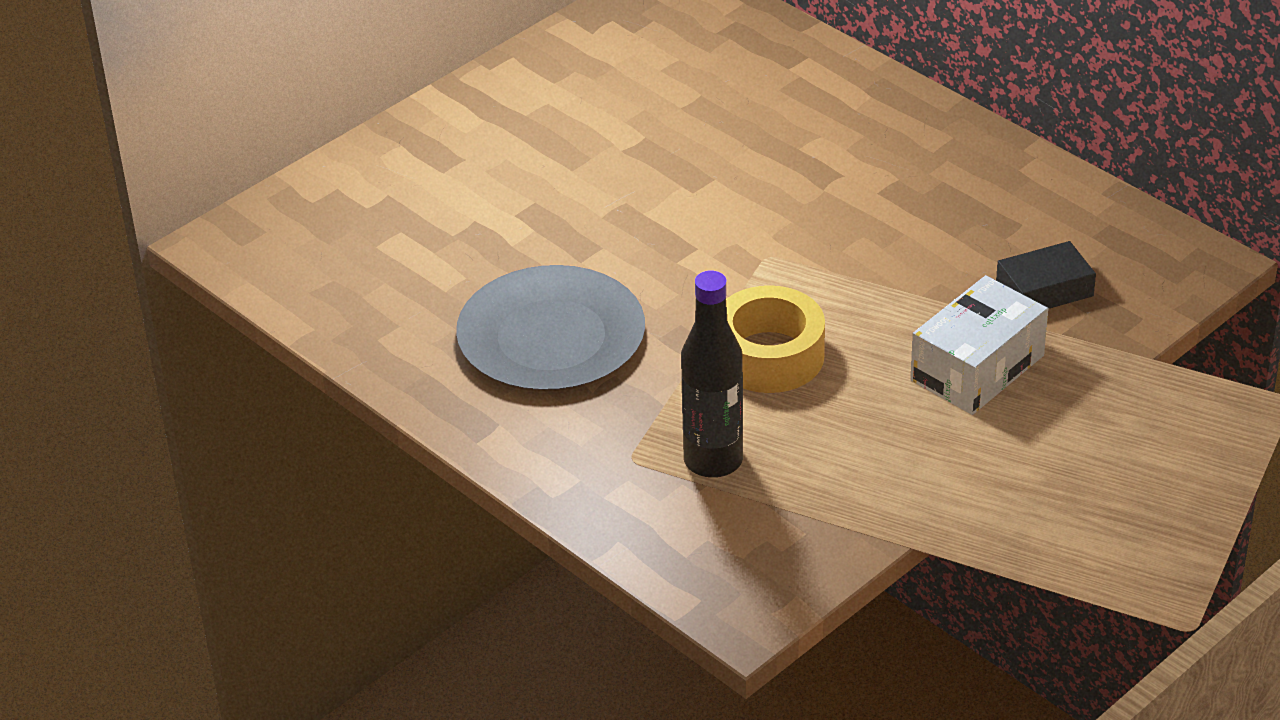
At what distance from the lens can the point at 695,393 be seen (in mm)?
2666

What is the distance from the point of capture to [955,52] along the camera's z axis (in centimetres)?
317.2

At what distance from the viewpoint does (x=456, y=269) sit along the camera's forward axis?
2990mm

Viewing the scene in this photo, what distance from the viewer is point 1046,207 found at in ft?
9.978

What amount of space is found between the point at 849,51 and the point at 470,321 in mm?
655

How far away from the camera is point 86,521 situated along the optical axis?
399.1 centimetres

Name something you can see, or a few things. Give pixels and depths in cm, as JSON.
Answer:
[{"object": "box", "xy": [1049, 275], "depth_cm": 290.2}, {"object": "bottle", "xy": [712, 384], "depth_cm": 265.2}]

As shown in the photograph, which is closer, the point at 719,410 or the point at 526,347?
the point at 719,410

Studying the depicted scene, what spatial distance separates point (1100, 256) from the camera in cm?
297.5

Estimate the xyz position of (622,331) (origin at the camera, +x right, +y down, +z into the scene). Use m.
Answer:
(-0.018, -0.030, 2.888)

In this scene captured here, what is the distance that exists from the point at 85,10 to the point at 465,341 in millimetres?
519

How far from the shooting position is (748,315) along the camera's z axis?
113.12 inches

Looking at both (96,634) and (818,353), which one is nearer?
(818,353)

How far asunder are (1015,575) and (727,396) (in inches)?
12.82

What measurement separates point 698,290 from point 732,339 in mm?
72

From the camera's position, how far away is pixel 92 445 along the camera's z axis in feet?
13.490

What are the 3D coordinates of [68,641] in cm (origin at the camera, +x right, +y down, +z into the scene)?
(-79.4, 39.1, 381.5)

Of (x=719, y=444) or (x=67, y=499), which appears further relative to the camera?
(x=67, y=499)
